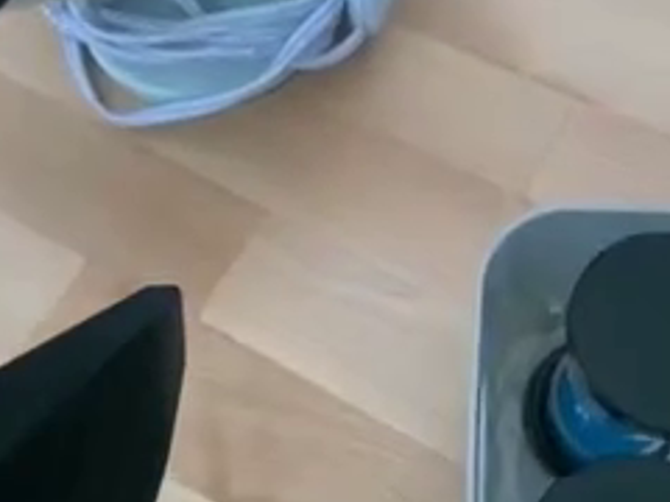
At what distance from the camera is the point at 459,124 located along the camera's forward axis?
0.338m

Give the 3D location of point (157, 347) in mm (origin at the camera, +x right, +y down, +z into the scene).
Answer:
(-19, 10, 99)

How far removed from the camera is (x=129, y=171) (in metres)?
0.345

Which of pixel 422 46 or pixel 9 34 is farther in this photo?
pixel 9 34

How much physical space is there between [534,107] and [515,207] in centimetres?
4.3

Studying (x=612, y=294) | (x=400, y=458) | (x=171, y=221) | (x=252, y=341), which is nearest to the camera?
(x=612, y=294)

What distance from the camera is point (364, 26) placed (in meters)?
0.320

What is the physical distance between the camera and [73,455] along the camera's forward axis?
0.259ft

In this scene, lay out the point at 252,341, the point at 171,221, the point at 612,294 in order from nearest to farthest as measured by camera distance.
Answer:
the point at 612,294
the point at 252,341
the point at 171,221

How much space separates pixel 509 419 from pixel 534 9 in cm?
16.5

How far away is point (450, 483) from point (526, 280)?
0.244 feet

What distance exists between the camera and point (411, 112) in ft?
1.121

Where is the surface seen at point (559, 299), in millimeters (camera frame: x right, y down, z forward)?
(69, 15, 275)

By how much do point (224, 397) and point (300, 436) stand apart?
0.029 meters

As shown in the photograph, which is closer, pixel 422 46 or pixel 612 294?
pixel 612 294

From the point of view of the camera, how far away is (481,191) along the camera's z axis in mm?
326

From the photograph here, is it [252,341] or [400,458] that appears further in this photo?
[252,341]

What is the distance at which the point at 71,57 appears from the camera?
1.183 ft

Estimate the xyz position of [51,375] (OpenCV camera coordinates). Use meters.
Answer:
(-0.025, 0.011, 0.082)

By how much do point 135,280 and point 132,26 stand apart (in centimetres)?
9.4

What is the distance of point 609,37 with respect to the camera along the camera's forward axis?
0.346 metres

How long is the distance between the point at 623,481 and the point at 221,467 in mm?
150

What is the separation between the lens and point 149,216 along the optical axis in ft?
1.104
